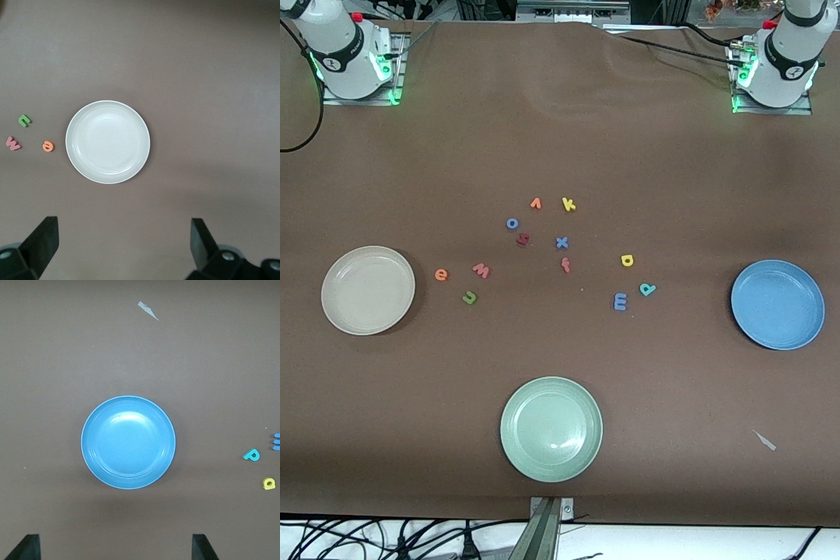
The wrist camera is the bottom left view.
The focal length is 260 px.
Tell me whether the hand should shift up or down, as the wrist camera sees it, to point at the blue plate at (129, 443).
Shift up.
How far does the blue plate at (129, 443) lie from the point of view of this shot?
Somewhere near 557 millimeters.
